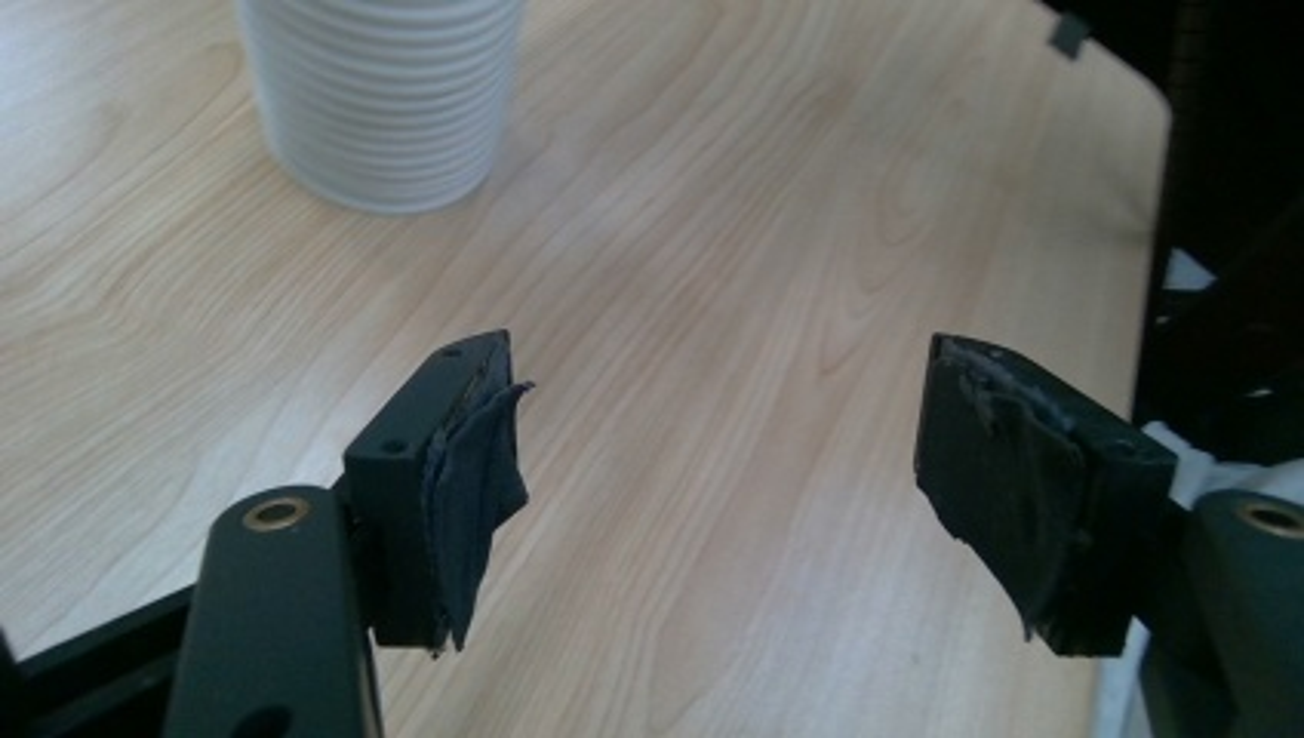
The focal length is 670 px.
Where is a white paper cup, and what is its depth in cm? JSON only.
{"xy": [382, 75], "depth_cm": 16.1}
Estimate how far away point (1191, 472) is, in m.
0.267
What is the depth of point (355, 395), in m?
0.180
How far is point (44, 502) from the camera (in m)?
0.147
